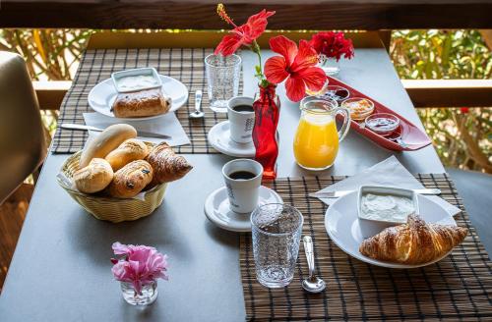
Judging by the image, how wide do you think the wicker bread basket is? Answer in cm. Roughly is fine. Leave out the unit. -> 16
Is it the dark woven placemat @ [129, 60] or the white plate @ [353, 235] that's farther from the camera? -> dark woven placemat
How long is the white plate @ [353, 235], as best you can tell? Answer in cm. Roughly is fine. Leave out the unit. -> 20
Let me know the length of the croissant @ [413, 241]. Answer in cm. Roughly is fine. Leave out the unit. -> 16
